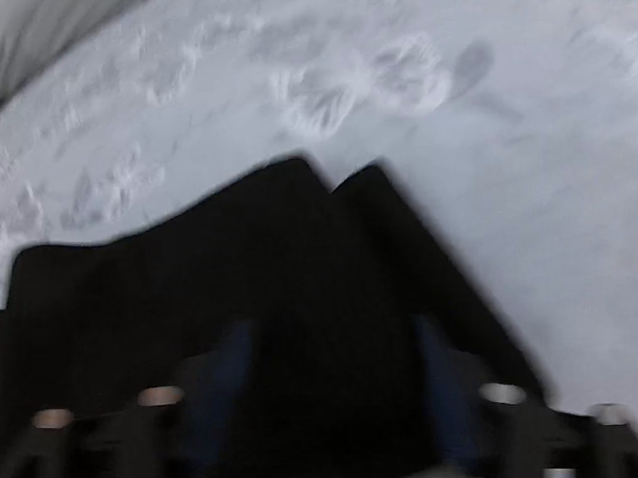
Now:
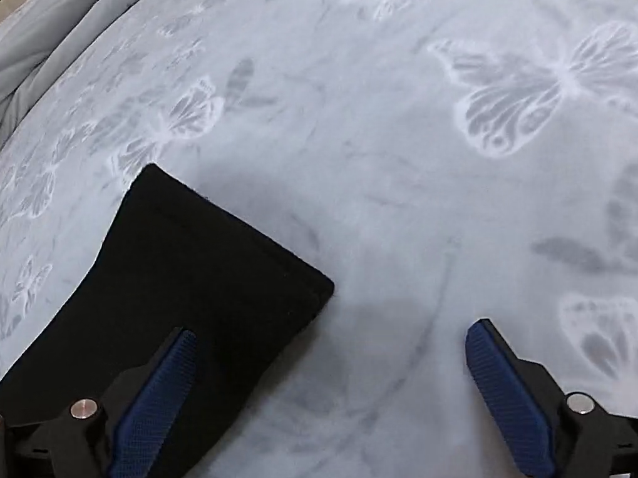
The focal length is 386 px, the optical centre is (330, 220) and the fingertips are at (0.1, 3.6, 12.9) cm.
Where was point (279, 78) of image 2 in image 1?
[525, 90]
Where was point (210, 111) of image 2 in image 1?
[431, 84]
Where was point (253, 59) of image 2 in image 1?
[492, 47]
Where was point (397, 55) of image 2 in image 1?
out of view
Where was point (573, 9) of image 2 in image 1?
out of view
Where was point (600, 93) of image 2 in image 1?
out of view
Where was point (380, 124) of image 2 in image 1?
[636, 224]
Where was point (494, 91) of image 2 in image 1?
out of view
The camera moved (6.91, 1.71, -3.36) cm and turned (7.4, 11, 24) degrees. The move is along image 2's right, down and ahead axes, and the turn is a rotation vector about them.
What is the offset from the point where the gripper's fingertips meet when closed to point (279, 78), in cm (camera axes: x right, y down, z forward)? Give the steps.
Same point in image 1: (525, 90)
Lens distortion: too large to triangulate
Estimated depth: about 23.6 cm
Right of the camera: about -3.3 cm
Down from the camera: about -9.1 cm
From the fingertips = (right, down, depth) - fingertips = (-3.3, -9.1, 23.6) - (0.1, 3.6, 12.9) = (-3.4, -12.7, 10.7) cm
Between the fingers? no
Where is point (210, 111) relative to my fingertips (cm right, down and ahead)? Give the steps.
Same point in image 1: (431, 84)
Lens distortion: too large to triangulate
Estimated depth: about 24.8 cm
Right of the camera: about -8.2 cm
Down from the camera: about -7.5 cm
From the fingertips = (right, down, depth) - fingertips = (-8.2, -7.5, 24.8) - (0.1, 3.6, 12.9) = (-8.3, -11.1, 11.9) cm
Between the fingers? no
